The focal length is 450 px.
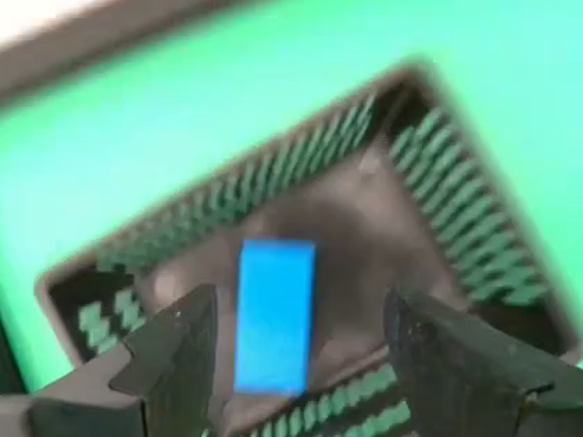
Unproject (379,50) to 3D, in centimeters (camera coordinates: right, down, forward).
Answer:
(3.8, -7.2, 19.8)

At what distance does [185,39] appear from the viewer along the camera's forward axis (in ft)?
0.654

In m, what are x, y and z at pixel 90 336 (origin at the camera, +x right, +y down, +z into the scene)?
(-0.074, 0.044, 0.160)

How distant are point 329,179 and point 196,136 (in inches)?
2.45

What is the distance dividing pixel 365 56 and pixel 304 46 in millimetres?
27

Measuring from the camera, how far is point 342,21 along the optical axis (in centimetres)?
19.8

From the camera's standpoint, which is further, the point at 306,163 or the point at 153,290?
the point at 153,290

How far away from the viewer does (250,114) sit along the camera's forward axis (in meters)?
0.197

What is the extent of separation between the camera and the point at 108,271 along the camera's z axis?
16.8 centimetres

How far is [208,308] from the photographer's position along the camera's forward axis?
0.290ft

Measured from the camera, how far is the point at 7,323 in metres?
0.196

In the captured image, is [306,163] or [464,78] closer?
[306,163]

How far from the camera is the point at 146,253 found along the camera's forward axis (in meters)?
0.174

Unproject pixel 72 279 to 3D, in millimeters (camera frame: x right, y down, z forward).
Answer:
(-77, 22, 153)

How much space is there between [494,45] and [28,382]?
25.6cm

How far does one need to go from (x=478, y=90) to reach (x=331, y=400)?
0.146 m

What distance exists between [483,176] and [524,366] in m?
0.091

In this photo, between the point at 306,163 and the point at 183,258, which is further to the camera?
the point at 183,258

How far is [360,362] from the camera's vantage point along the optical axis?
0.197 metres

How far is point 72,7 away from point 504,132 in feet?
0.661

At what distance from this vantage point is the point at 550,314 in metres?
0.150
